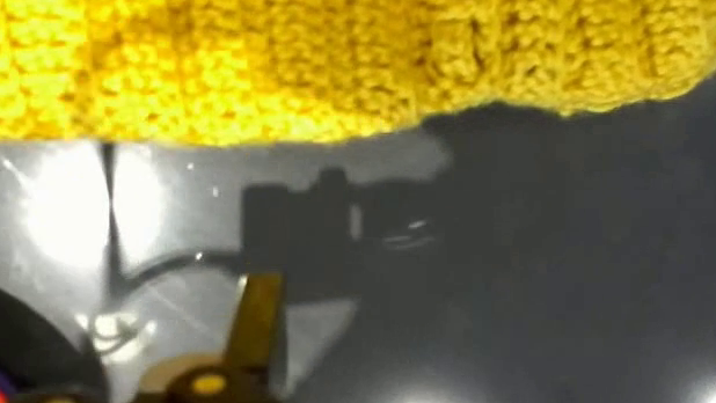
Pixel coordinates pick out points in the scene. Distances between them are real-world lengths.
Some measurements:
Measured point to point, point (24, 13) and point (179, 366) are 12.3 cm apart.
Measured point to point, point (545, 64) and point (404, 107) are 4.7 cm apart.
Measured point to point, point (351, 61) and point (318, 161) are 4.1 cm apart.
